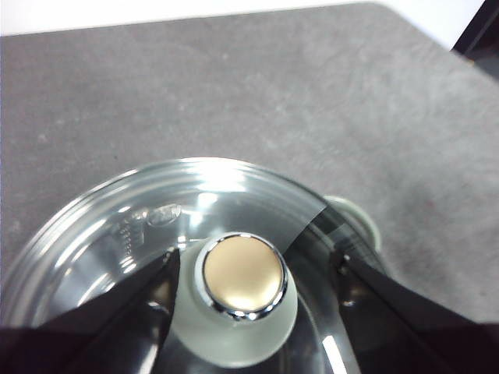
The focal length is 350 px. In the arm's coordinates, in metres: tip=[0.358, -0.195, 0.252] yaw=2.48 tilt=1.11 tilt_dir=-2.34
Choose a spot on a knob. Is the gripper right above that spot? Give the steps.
Knob: at (243, 274)
Going straight down, the gripper lands at: (239, 300)
Gap right in the image ≈ 0.002 m
Gap up in the image ≈ 0.012 m
Image right, in the arm's axes = (cos(yaw), sin(yaw)) = (cos(2.48), sin(2.48)) = (-0.789, 0.614)
Image up, in the arm's axes = (-sin(yaw), cos(yaw)) = (-0.614, -0.789)
Move = gap right * image right + gap up * image up = 0.002 * (-0.789, 0.614) + 0.012 * (-0.614, -0.789) = (-0.009, -0.008) m
Goal = tip + move = (0.358, -0.195) + (-0.009, -0.008) = (0.349, -0.203) m
Length of the move = sqrt((-0.009)^2 + (-0.008)^2) = 0.012 m
Lined up (within 0.02 m)? 0.012 < 0.02, so yes
